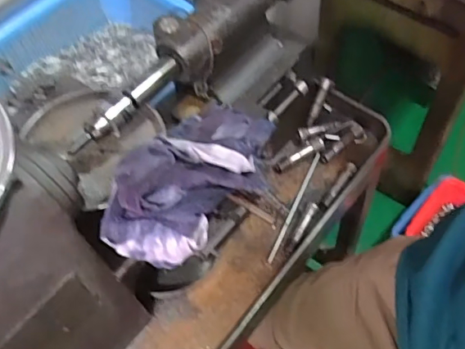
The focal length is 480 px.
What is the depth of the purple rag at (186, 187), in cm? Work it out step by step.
Edges: (117, 254), (261, 116)
True size parallel to the image plane ≈ 18.2 cm
Size in the image = √((261 - 117)² + (254 - 116)²) = 199 px
Depth = focal length · true size / size in the image = 480 · 18.2 / 199 = 43.9 cm
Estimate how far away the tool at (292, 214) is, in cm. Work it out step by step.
Edges: (319, 152), (269, 263)
True size parallel to the image plane ≈ 17.2 cm
Size in the image = √((319 - 269)² + (263 - 152)²) = 122 px
Depth = focal length · true size / size in the image = 480 · 17.2 / 122 = 67.7 cm
